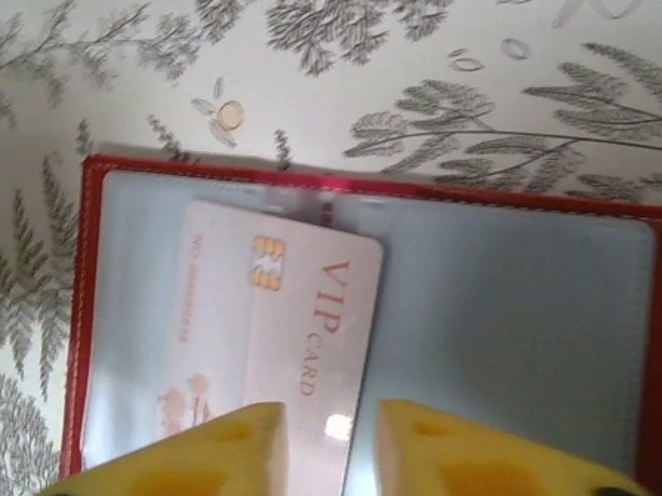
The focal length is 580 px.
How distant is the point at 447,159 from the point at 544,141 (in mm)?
20

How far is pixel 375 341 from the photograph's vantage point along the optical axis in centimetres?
12.8

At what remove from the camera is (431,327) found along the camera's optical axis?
0.123m

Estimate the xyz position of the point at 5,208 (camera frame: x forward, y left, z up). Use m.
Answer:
(0.193, 0.110, 0.014)

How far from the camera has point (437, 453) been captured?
7.4 cm

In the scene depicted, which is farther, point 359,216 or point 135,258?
point 135,258

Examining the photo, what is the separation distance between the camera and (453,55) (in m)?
0.121

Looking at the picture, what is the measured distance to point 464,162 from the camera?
121mm

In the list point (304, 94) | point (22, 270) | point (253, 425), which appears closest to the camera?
point (253, 425)

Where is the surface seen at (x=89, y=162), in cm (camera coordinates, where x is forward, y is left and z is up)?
(17.3, 7.3, 2.6)

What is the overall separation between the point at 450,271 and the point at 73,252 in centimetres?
11.9

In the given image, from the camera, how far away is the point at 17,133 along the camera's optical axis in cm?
18.9

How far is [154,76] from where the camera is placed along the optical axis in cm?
16.0

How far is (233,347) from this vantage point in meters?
0.145

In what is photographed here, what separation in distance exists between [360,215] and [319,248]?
12 mm

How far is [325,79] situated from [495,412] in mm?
82

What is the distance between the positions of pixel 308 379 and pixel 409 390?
24 millimetres

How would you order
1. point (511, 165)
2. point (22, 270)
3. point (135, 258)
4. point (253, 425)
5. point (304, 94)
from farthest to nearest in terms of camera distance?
point (22, 270) > point (135, 258) > point (304, 94) > point (511, 165) > point (253, 425)

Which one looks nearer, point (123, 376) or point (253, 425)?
point (253, 425)

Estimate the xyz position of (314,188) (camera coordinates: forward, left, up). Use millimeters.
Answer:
(134, 4, 14)

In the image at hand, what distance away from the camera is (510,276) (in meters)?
0.115

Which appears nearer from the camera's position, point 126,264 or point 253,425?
point 253,425

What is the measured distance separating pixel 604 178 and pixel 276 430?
0.249 feet
